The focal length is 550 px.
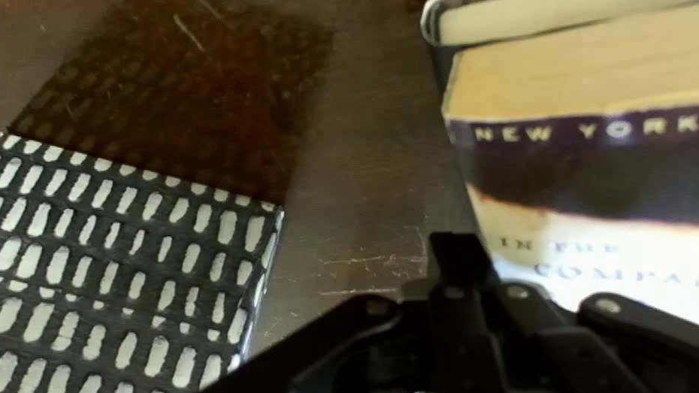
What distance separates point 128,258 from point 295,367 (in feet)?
0.40

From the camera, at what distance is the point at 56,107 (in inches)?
7.95

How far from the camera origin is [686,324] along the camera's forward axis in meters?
0.11

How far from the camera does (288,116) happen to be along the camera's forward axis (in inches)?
7.42

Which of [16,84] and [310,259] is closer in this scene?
[16,84]

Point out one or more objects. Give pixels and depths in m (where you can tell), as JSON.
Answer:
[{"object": "patterned tissue box", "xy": [84, 288], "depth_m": 0.189}, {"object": "paperback", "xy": [655, 176]}]

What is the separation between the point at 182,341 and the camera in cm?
18.6

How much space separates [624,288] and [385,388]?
0.212 ft

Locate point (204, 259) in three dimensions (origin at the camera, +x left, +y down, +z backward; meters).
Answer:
(0.054, 0.023, -0.205)

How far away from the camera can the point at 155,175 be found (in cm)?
22.2

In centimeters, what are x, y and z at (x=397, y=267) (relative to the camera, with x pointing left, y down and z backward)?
(-2.2, 3.2, -24.8)

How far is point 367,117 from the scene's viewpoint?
18.4cm

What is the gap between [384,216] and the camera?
0.22 metres

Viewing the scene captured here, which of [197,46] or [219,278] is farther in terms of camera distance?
[219,278]

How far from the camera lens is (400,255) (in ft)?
0.79

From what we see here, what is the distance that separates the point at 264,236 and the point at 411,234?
0.06 metres

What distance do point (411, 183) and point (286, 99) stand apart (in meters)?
0.06

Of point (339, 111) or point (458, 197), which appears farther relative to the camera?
point (458, 197)
